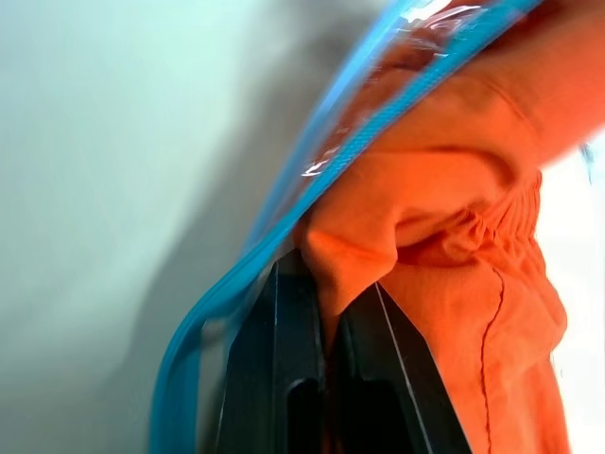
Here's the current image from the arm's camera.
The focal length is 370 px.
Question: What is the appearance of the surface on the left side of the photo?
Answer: A plain, pale, smooth surface

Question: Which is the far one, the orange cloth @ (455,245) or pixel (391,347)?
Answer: the orange cloth @ (455,245)

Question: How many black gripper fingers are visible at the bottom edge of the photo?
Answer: Two

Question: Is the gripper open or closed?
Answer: Closed, pinching fabric

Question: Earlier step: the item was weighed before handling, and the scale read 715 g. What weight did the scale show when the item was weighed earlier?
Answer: The scale showed a weight of 715 g.

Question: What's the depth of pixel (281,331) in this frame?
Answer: 2.5 inches

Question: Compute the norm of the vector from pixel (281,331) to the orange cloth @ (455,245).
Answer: 2.2 inches

